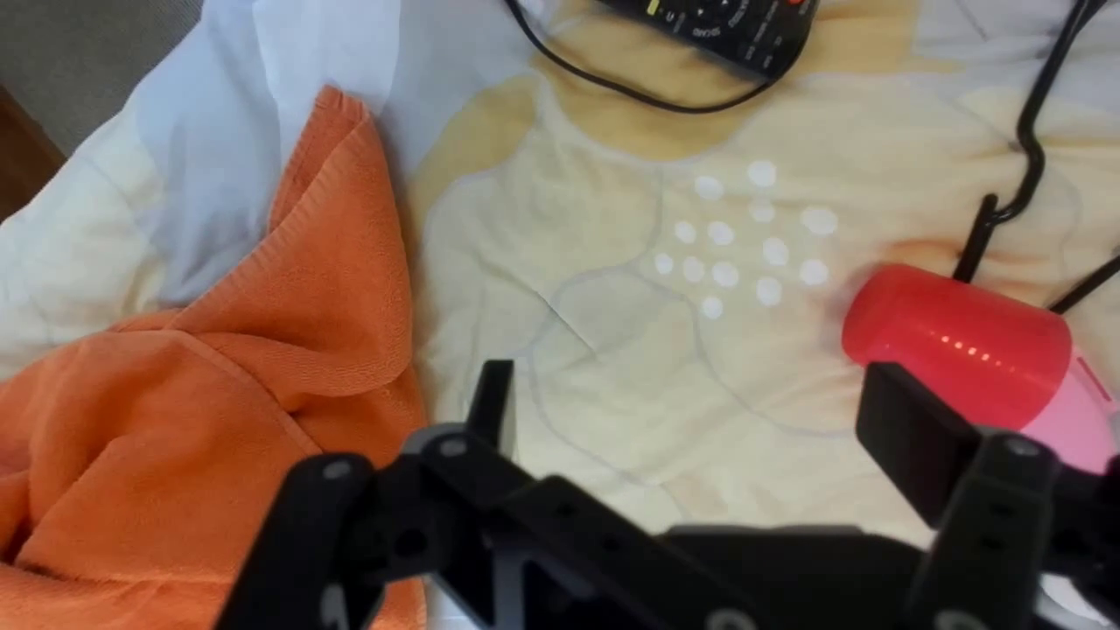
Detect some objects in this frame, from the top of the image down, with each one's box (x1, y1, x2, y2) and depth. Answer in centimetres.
orange towel: [0, 88, 424, 630]; 34.6 cm
black cable: [1049, 255, 1120, 314]; 36.0 cm
red cup: [842, 264, 1073, 431]; 31.6 cm
pink plastic object: [1021, 348, 1120, 473]; 34.9 cm

